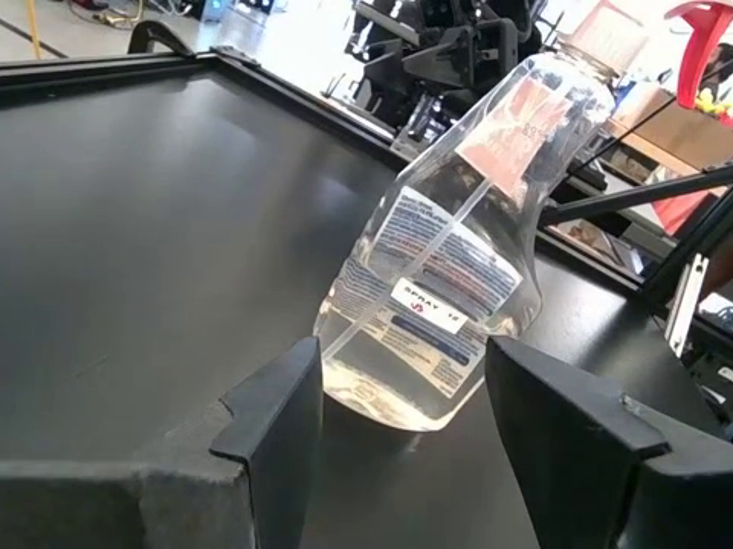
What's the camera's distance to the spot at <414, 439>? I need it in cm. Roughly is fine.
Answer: I'd estimate 29 cm.
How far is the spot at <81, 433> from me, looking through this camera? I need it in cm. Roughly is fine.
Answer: Approximately 21 cm.
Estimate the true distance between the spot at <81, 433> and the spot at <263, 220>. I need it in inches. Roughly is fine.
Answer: Roughly 10 in in a straight line.
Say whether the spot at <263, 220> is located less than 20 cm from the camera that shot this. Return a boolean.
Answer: false
